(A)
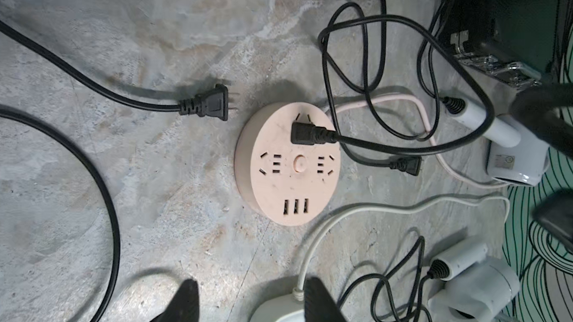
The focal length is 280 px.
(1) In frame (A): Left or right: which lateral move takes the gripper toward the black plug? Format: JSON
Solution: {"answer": "right"}
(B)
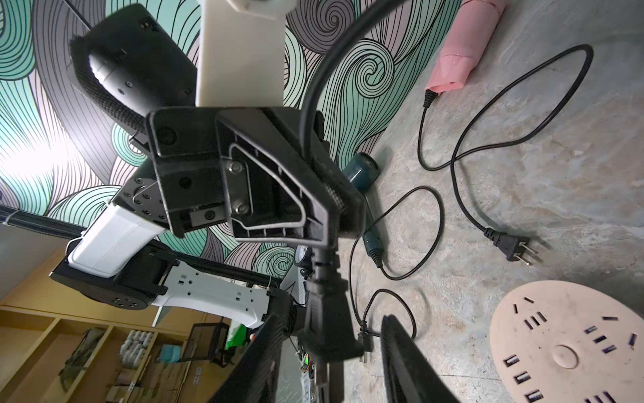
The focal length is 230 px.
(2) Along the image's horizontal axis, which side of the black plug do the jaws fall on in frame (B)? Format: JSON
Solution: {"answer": "left"}
